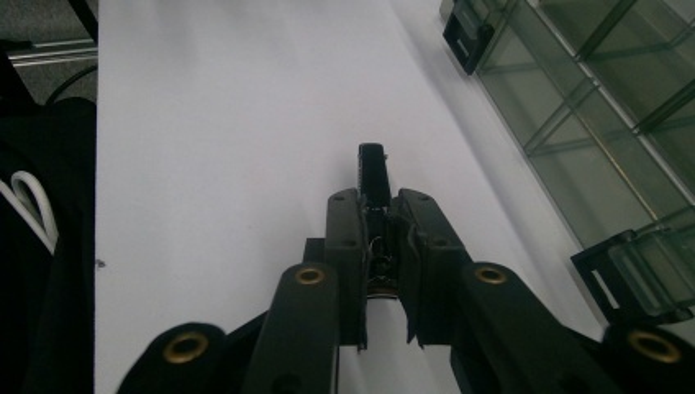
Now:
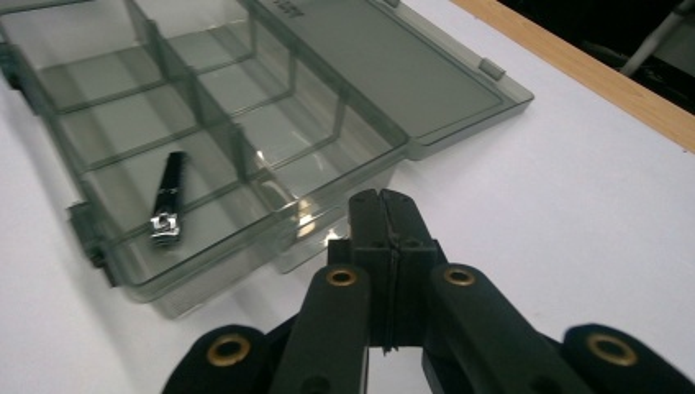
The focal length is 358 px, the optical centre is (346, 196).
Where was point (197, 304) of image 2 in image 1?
out of view
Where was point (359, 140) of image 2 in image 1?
out of view
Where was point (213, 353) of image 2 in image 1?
on the gripper
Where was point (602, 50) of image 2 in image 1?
out of view
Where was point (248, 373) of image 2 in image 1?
on the gripper
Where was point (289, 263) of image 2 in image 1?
out of view
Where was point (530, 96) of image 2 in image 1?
out of view
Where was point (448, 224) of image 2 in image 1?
out of view
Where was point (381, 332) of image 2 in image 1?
on the gripper
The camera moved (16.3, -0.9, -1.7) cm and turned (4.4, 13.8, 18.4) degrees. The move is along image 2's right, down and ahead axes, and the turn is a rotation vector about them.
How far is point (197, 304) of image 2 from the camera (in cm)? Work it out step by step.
Match in image 1: out of view, so can't triangulate
Depth ≈ 14.9 cm
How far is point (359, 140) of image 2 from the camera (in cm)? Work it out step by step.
Match in image 1: out of view, so can't triangulate
Depth ≈ 20.2 cm
